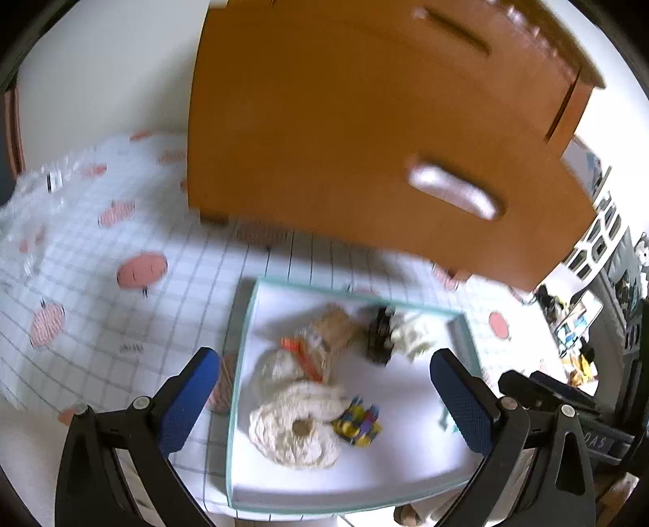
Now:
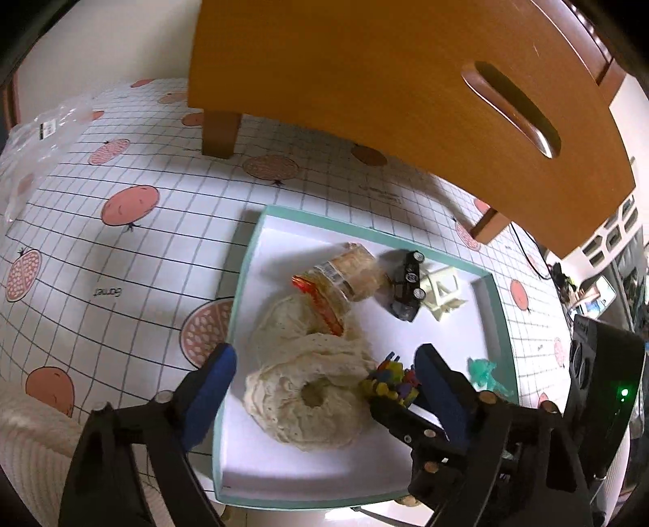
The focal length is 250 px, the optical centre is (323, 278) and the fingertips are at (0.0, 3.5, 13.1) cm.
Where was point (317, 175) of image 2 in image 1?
[302, 236]
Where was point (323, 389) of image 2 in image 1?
[309, 424]
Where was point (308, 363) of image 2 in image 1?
[297, 403]
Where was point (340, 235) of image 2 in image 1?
[322, 297]
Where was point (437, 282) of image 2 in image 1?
[407, 331]
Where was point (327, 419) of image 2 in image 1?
[313, 446]
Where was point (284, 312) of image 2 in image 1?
[276, 365]
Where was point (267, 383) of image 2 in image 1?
[266, 419]
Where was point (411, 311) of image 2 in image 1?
[383, 358]
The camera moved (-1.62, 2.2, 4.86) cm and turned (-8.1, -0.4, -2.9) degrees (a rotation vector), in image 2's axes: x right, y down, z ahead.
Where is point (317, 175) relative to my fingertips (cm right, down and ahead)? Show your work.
Same point in image 1: (302, 236)
Lens distortion: too large to triangulate
Depth ≈ 30.4 cm
Right of the camera ≈ -0.8 cm
Down from the camera ≈ -13.3 cm
Offset = (right, down, depth) - fingertips = (-0.8, -13.3, 30.4) - (0.0, 3.5, 13.1) = (-0.8, -16.8, 17.3) cm
Is that point where the fingertips would close? no
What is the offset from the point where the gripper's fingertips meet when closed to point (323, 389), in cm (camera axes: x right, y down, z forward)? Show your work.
Same point in image 1: (309, 424)
Lens distortion: too large to triangulate
Depth ≈ 15.3 cm
Right of the camera ≈ 0.0 cm
Down from the camera ≈ 7.4 cm
Offset = (right, down, depth) - fingertips = (0.0, 7.4, 15.3) - (0.0, 3.5, 13.1) = (0.0, 3.9, 2.2) cm
Is that point where the fingertips would close? no
